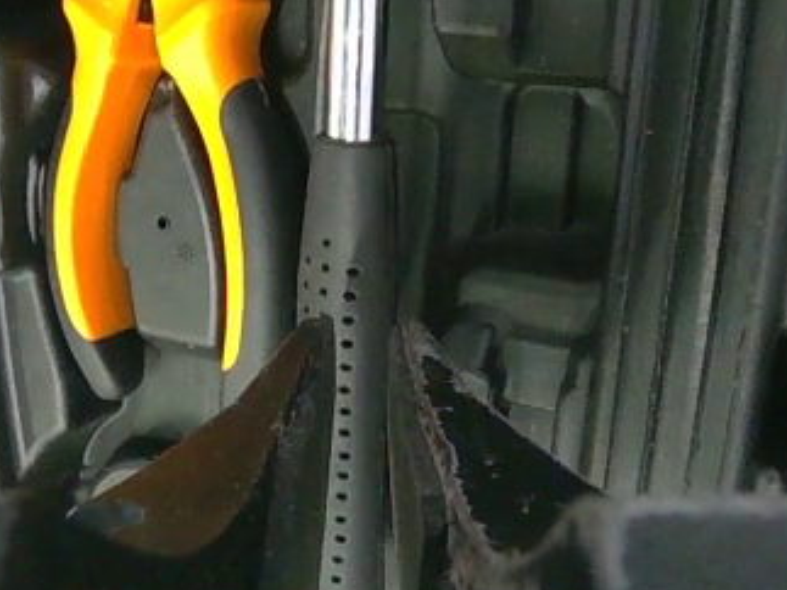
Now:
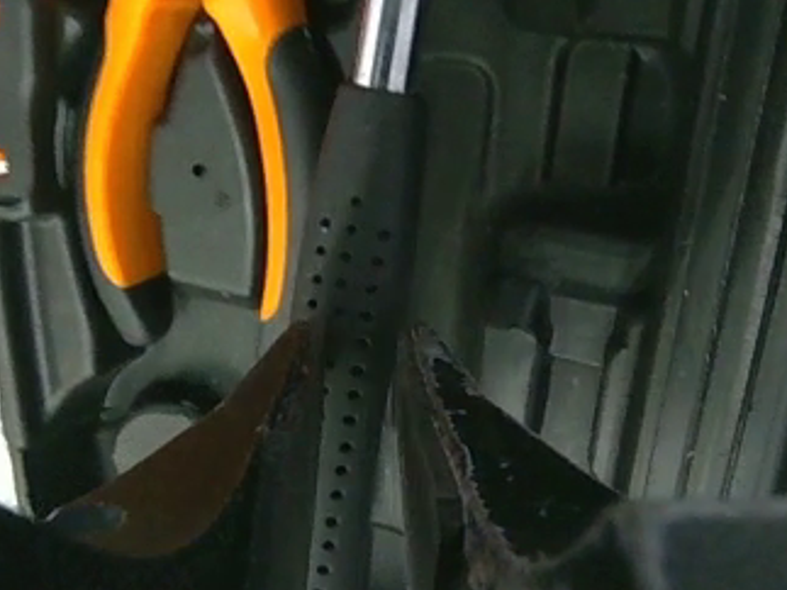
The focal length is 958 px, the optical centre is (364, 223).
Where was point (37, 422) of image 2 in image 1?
[12, 479]
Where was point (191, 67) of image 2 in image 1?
[154, 122]
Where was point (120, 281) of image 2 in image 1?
[89, 334]
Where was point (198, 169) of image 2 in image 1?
[162, 222]
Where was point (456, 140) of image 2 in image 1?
[410, 187]
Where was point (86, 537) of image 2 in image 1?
on the gripper
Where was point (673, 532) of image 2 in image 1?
on the gripper
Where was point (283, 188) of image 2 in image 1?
[239, 237]
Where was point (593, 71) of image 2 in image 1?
[539, 116]
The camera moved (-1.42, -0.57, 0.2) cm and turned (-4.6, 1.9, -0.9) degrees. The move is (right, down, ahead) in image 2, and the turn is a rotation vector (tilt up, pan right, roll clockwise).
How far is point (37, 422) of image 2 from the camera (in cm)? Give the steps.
In image 1: (12, 479)
Lens distortion: small
Without the rotation = (12, 479) rotated by (4.6, -1.9, 0.9) degrees = (-21, 395)
Disparity in x = -21 − 37 = -58 px
Pixels from centre = -21 − 364 = -385 px
Depth = (focal length × move right − pixels from centre × move ahead) ÷ disparity = (958 × (-1.42) − (-385) × 0.2) ÷ (-58) = (-1360.36 − (-77)) ÷ (-58) = -1283.36 ÷ (-58) = 22.1 cm
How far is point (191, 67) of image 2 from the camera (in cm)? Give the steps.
In image 1: (154, 122)
Lens distortion: small
Without the rotation = (154, 122) rotated by (4.6, -1.9, 0.9) degrees = (120, 39)
Disparity in x = 120 − 191 = -71 px
Pixels from centre = 120 − 364 = -244 px
Depth = (focal length × move right − pixels from centre × move ahead) ÷ disparity = (958 × (-1.42) − (-244) × 0.2) ÷ (-71) = (-1360.36 − (-48.8)) ÷ (-71) = -1311.56 ÷ (-71) = 18.5 cm
